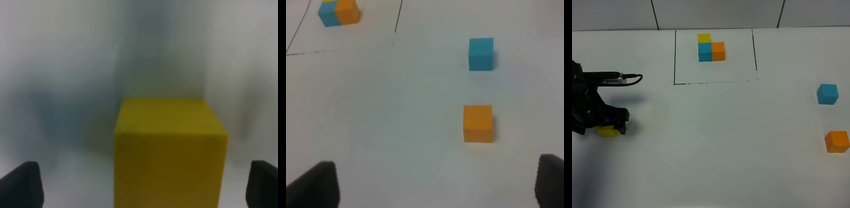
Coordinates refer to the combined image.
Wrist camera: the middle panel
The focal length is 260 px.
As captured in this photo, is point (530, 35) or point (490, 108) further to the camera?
point (530, 35)

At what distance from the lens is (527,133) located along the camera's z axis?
37.8 cm

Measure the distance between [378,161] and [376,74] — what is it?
18.6 centimetres

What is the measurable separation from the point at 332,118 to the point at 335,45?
200 millimetres

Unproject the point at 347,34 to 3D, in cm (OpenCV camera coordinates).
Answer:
(-17.2, -16.1, 59.5)

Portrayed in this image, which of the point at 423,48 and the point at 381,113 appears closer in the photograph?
the point at 381,113

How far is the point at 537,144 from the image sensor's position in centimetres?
36.6

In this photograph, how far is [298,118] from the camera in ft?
1.53

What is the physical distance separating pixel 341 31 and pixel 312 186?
56.9 centimetres

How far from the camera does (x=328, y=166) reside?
0.359 ft

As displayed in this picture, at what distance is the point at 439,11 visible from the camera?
0.59 metres

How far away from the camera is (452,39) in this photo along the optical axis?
52.8 centimetres

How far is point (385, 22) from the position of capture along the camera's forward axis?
1.972ft

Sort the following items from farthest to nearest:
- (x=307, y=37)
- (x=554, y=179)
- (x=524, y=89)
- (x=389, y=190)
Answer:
(x=307, y=37) → (x=524, y=89) → (x=389, y=190) → (x=554, y=179)

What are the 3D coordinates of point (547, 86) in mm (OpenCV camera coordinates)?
(197, -30, 422)

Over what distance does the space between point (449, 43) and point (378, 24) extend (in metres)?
0.18

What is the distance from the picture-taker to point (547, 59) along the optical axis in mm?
457
